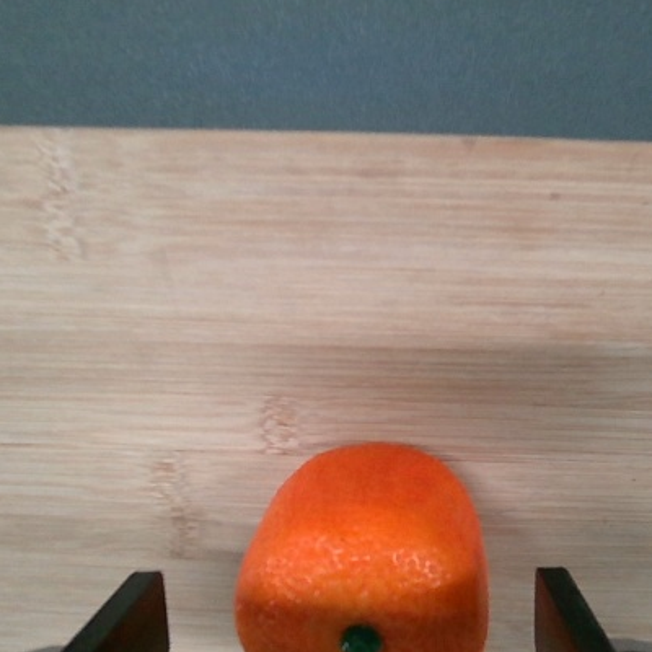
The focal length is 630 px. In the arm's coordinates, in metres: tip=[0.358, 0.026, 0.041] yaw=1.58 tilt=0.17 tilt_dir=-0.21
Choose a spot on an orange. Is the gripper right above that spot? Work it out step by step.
Orange: pixel (364, 584)
Spot straight below the gripper: (353, 610)
Gap right in the image ≈ 0.004 m
Gap up in the image ≈ 0.020 m
Image right, in the arm's axes = (cos(yaw), sin(yaw)) = (cos(1.58), sin(1.58)) = (-0.009, 1.000)
Image up, in the arm's axes = (-sin(yaw), cos(yaw)) = (-1.000, -0.009)
Move = gap right * image right + gap up * image up = 0.004 * (-0.009, 1.000) + 0.020 * (-1.000, -0.009) = (-0.020, 0.004) m
Goal = tip + move = (0.358, 0.026) + (-0.020, 0.004) = (0.338, 0.030) m
Length of the move = sqrt((-0.020)^2 + 0.004^2) = 0.02040 m
Lined up (within 0.02 m)? 0.02040 >= 0.02, so no
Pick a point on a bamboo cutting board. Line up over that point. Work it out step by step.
Bamboo cutting board: pixel (643, 339)
Spot straight below the gripper: (353, 610)
Gap right in the image ≈ 0.081 m
Gap up in the image ≈ 0.064 m
Image right, in the arm's axes = (cos(yaw), sin(yaw)) = (cos(1.58), sin(1.58)) = (-0.009, 1.000)
Image up, in the arm's axes = (-sin(yaw), cos(yaw)) = (-1.000, -0.009)
Move = gap right * image right + gap up * image up = 0.081 * (-0.009, 1.000) + 0.064 * (-1.000, -0.009) = (-0.065, 0.080) m
Goal = tip + move = (0.358, 0.026) + (-0.065, 0.080) = (0.293, 0.106) m
Length of the move = sqrt((-0.065)^2 + 0.080^2) = 0.103 m
Lined up before moving (within 0.02 m)? 0.103 >= 0.02, so no
